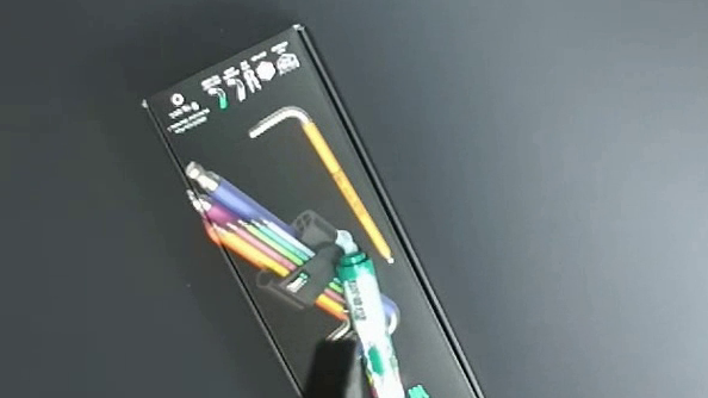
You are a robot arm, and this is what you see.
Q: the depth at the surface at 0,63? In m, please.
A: 0.518 meters
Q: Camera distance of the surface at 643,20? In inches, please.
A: 19.1 inches
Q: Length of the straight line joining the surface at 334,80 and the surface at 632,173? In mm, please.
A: 179 millimeters
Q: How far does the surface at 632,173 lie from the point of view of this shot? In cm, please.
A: 49.8 centimeters
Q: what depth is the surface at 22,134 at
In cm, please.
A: 52.3 centimeters
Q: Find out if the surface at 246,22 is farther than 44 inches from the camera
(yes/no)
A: no
